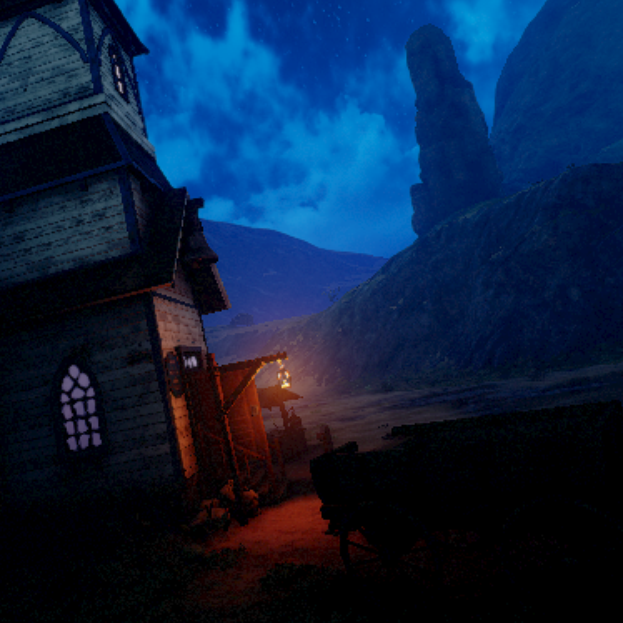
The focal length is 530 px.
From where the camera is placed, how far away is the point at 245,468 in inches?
517

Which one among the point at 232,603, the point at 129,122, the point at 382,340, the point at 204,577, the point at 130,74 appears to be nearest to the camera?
the point at 232,603

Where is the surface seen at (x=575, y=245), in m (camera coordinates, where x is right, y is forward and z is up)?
(16.73, 36.71, 4.36)

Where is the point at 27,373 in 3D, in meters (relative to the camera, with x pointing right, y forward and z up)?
(-6.30, 11.21, -1.40)

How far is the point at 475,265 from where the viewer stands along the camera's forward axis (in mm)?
46786

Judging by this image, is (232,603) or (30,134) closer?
(232,603)

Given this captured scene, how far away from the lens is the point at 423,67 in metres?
71.2

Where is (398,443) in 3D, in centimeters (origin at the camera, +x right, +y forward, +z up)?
(105, 703, -164)

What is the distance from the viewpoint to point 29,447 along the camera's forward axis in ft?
36.3

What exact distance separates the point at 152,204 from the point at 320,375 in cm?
3943

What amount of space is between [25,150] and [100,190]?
242cm

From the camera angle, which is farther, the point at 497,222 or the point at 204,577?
the point at 497,222

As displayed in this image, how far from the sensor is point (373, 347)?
164ft

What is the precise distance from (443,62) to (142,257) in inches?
2767

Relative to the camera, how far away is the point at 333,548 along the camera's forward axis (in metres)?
8.38

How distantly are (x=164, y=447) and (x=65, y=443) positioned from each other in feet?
7.34

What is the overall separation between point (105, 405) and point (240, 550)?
169 inches

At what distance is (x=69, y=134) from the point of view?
11.9 m

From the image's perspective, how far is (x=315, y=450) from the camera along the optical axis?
18.1m

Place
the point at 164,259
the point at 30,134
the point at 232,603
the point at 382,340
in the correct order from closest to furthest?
the point at 232,603 → the point at 164,259 → the point at 30,134 → the point at 382,340

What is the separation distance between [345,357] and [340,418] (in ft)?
84.6

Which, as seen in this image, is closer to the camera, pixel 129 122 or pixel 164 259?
pixel 164 259

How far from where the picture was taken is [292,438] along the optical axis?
17769 millimetres
